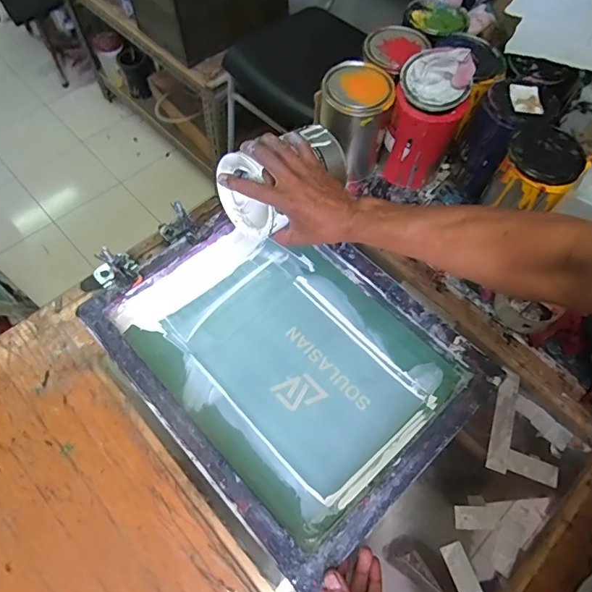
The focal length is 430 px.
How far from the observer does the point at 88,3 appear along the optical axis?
1.378m

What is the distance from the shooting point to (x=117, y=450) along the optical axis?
21.24 inches

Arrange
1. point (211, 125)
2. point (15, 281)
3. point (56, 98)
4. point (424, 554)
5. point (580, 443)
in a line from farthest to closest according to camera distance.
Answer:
point (56, 98) → point (15, 281) → point (211, 125) → point (424, 554) → point (580, 443)

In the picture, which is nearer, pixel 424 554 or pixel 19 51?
pixel 424 554

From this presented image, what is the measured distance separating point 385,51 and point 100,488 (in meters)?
0.740

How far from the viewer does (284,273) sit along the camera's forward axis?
0.645 meters

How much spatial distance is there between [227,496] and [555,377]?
471 millimetres

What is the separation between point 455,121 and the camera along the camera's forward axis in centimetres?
62.6

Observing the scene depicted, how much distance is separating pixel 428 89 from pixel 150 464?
647mm

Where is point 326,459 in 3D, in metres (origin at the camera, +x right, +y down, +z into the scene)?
(0.038, 0.201, 0.519)

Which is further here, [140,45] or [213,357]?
[140,45]

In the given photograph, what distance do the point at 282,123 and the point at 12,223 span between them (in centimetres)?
119.6

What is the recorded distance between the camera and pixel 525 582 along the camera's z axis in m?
0.478

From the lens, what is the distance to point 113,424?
554 millimetres

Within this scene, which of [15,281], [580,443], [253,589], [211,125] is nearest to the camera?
[253,589]

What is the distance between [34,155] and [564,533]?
6.549 feet

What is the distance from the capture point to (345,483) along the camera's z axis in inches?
19.95

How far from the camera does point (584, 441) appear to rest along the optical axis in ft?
1.843

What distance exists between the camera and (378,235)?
18.99 inches

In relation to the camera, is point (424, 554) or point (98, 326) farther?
point (424, 554)

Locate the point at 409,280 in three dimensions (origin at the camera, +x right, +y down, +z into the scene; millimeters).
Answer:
(179, -24, 671)

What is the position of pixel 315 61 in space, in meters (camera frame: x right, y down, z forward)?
(0.066, -0.771, 1.441)

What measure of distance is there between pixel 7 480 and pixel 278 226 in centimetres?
45.3
